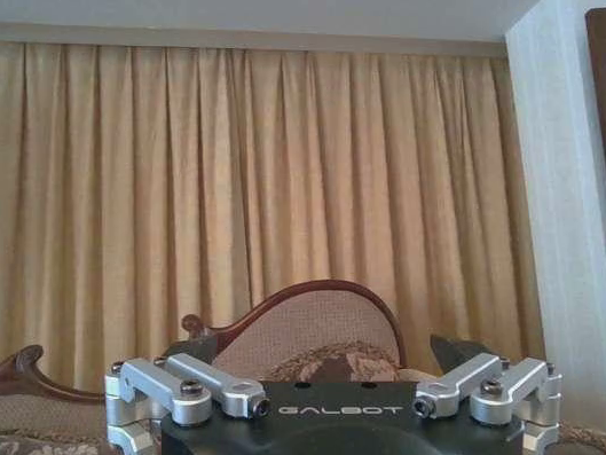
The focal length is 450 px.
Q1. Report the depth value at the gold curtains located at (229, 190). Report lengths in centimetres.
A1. About 225.2 cm.

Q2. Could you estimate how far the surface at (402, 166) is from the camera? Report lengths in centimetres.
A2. About 248.5 cm.

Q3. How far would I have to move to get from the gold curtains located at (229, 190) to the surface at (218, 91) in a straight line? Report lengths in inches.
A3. About 21.3 in.

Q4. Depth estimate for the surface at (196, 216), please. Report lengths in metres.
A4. About 2.220 m.

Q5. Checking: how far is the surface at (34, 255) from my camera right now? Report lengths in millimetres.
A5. About 2115 mm.

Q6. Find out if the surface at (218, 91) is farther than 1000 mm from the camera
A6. Yes.

